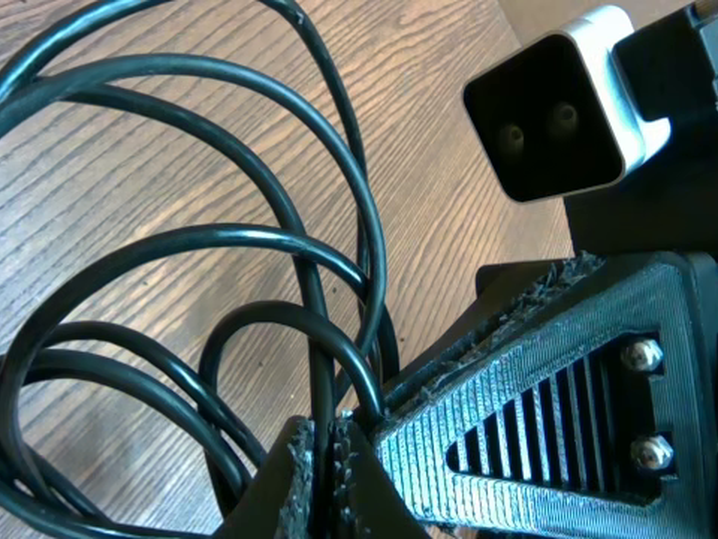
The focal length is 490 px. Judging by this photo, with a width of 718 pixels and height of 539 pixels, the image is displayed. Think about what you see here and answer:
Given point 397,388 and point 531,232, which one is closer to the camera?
point 397,388

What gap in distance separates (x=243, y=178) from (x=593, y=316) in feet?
0.873

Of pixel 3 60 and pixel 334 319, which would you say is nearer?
pixel 3 60

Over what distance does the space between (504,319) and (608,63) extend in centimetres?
6.6

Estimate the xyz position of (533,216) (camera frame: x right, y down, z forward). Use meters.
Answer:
(0.216, -0.066, 0.617)

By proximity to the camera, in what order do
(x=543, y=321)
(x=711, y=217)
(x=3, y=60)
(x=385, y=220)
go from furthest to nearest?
(x=385, y=220)
(x=3, y=60)
(x=711, y=217)
(x=543, y=321)

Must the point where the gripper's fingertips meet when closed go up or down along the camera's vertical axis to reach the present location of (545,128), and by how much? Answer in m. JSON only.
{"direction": "up", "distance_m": 0.072}

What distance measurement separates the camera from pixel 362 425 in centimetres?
9.6

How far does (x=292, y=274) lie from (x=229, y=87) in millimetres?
136

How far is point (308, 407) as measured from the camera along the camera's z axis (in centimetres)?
32.1

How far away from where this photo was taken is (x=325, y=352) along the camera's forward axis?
100 millimetres

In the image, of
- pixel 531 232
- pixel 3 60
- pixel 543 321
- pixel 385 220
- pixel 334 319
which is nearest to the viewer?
pixel 543 321

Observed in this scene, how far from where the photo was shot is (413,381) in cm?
10.3

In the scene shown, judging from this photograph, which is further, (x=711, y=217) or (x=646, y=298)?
(x=711, y=217)

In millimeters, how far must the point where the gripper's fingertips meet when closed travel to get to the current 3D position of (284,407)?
228

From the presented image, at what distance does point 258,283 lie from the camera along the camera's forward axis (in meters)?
0.317

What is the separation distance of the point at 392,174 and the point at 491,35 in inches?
13.06

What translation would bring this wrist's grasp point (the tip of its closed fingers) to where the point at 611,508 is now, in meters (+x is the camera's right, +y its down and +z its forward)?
(0.057, 0.015, 0.006)

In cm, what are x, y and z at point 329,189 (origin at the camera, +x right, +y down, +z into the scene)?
(-2.3, -6.2, 38.0)

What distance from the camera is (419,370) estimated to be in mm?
105

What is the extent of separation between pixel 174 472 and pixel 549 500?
0.717 ft

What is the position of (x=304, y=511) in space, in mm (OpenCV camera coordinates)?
(-7, 31, 62)

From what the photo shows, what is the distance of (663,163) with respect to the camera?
13.3 cm

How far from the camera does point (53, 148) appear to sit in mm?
245

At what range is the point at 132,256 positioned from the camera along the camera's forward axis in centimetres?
9.2

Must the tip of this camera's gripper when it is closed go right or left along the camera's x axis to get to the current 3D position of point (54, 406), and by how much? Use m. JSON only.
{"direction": "left", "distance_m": 0.139}

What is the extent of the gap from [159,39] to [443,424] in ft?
1.007
